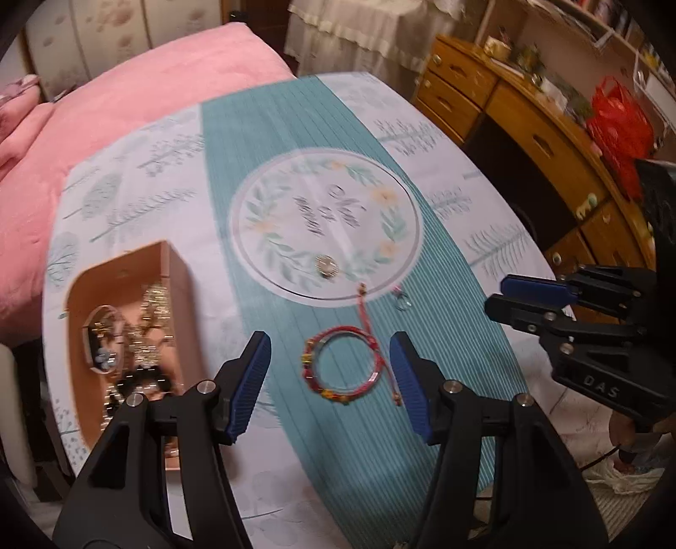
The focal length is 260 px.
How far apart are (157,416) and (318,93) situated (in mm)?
482

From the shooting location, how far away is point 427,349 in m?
0.21

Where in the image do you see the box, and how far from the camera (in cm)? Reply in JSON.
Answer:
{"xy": [127, 321], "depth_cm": 18.8}

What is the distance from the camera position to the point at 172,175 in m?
0.28

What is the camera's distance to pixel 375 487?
0.508 ft

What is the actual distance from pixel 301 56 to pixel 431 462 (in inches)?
88.10

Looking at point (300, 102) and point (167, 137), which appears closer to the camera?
point (167, 137)

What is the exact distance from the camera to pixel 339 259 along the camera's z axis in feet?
0.80

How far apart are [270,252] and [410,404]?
0.19 m

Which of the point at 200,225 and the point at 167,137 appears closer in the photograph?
the point at 200,225

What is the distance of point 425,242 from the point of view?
26.4cm

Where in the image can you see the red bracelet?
[344,368]

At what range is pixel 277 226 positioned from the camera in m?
0.26

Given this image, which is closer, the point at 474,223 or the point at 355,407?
the point at 355,407

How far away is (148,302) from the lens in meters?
0.19

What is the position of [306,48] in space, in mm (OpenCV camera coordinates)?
(-177, -1548, 1372)

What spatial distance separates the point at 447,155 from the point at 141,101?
0.99 metres

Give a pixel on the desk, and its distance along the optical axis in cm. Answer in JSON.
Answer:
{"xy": [444, 178], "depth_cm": 31.5}

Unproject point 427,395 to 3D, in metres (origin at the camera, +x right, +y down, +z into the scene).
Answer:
(0.032, 0.043, 0.074)

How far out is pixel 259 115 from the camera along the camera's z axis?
34.2 centimetres
